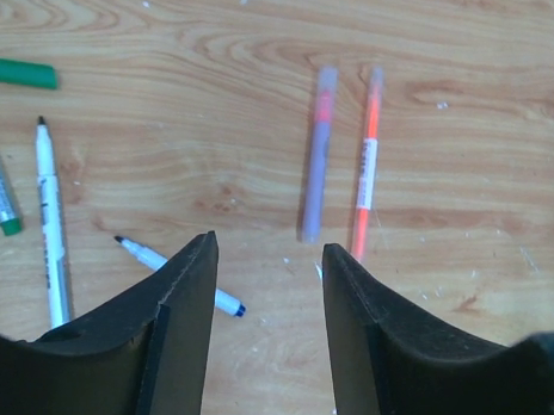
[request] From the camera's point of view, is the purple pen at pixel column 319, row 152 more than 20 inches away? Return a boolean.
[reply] False
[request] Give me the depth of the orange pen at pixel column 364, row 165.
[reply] 12.5 inches.
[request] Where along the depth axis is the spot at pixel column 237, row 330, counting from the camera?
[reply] 11.3 inches.
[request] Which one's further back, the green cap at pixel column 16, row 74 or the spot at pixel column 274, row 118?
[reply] The spot at pixel column 274, row 118.
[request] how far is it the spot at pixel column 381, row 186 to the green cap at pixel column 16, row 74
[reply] 9.4 inches.
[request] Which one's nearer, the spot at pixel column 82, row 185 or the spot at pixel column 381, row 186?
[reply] The spot at pixel column 82, row 185.
